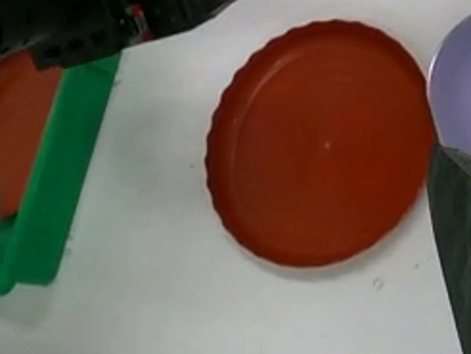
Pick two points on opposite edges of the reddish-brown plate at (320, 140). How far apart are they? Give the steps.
Physical size: about 17.0 cm
Edge pixels: (320, 23), (320, 265)
Apparent size = 265 - 23 = 242 px
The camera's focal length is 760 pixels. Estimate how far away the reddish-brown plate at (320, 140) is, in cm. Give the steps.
Distance = focal length * physical size / apparent size = 760 * 17.0 / 242 = 53.4 cm
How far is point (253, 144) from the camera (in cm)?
54.9
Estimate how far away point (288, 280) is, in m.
0.499
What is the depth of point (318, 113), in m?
0.529
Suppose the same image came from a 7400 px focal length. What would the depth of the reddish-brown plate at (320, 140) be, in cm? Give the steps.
Distance = focal length * physical size / apparent size = 7400 * 17.0 / 242 = 519.8 cm
